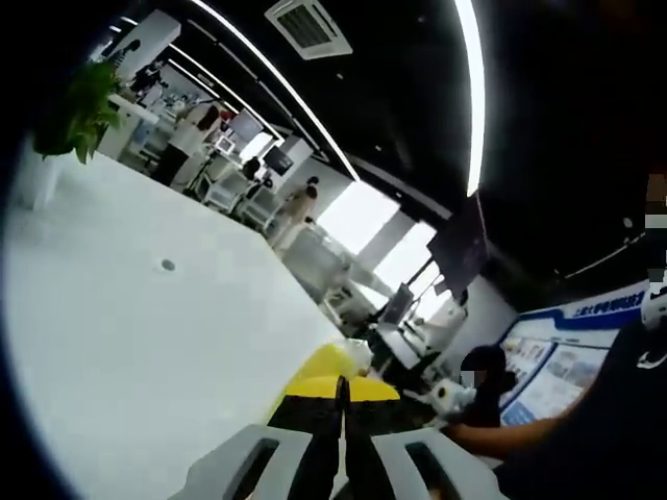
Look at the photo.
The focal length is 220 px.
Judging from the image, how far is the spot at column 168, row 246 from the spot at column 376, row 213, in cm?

504.9 centimeters

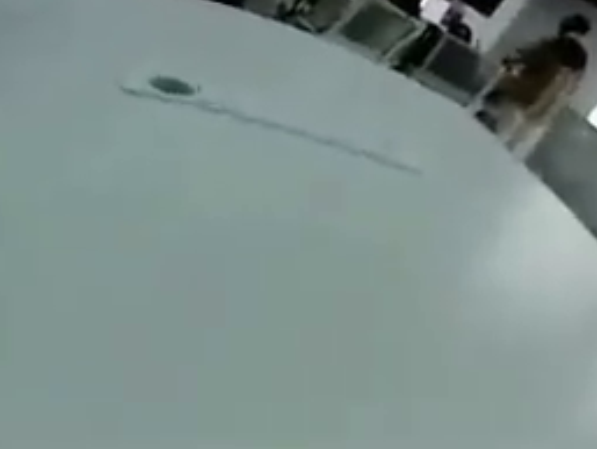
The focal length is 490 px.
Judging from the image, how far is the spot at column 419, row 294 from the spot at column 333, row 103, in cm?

30.4 centimeters

